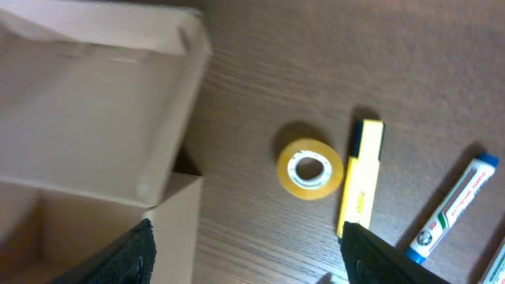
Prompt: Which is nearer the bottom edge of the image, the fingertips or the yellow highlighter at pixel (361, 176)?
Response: the fingertips

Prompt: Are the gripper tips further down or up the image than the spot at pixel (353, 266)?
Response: up

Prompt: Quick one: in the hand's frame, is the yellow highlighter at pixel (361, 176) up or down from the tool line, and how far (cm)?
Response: 4.9 cm down

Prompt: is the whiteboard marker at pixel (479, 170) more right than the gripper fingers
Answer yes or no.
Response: yes

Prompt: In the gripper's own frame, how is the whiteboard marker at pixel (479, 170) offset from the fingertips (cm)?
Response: 18.8 cm to the right, 3.8 cm down and 11.0 cm forward

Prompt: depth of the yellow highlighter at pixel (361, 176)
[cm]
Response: ~22.2 cm

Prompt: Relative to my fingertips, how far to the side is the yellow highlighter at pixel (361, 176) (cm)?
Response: 9.6 cm to the right

